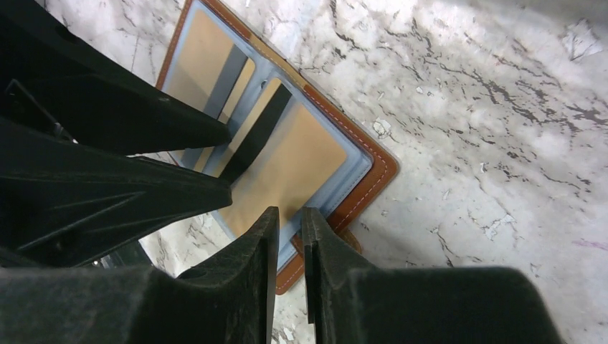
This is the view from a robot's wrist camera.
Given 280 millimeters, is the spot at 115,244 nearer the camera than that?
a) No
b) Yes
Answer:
b) Yes
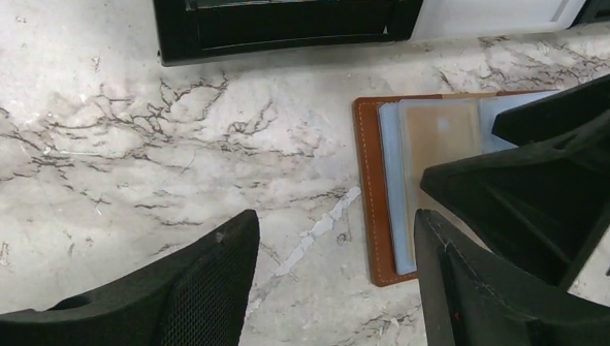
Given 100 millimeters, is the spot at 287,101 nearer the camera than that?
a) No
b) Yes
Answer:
a) No
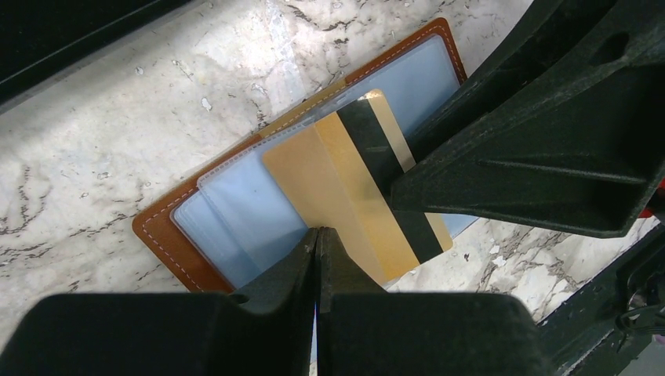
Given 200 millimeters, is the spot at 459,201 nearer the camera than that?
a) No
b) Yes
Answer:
b) Yes
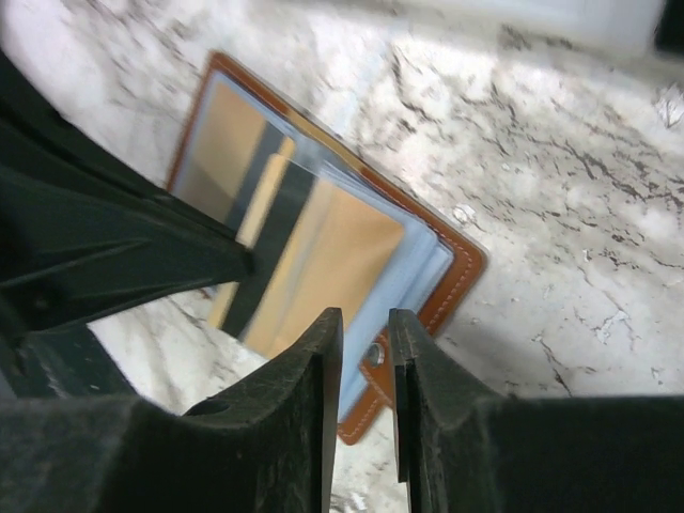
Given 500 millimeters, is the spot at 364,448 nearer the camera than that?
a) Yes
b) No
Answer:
a) Yes
